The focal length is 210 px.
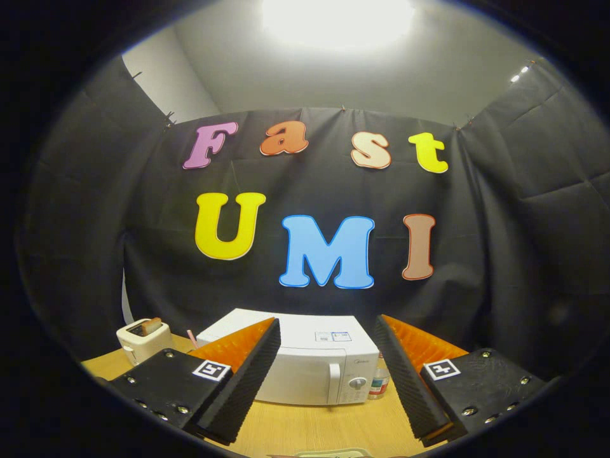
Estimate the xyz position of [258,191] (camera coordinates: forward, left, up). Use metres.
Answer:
(0.808, 0.186, 0.170)

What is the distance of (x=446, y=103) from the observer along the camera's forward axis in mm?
1390

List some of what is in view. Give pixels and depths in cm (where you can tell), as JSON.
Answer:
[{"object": "plate", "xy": [332, 457]}, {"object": "white microwave", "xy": [325, 369], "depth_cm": 33.7}, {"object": "small bottle", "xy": [380, 383], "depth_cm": 33.2}, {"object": "cream toaster", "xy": [143, 339]}, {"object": "wooden table", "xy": [318, 425]}]

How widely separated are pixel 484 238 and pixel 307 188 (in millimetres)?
792

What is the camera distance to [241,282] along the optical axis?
2.390 ft

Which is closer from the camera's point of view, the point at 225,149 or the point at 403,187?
the point at 403,187

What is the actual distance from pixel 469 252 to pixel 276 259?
30.65 inches

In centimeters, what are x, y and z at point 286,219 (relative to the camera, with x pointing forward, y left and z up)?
(76.2, 6.9, 4.2)

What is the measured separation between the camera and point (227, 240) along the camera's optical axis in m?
0.761

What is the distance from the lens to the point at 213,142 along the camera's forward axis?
888mm

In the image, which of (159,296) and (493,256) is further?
(159,296)

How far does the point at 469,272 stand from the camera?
63.2 centimetres

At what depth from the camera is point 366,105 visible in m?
1.753

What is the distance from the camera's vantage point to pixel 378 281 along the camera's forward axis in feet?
2.267

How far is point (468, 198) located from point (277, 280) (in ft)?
2.977

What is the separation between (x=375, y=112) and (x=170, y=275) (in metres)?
1.353

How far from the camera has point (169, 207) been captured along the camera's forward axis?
798mm

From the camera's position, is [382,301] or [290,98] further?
[290,98]
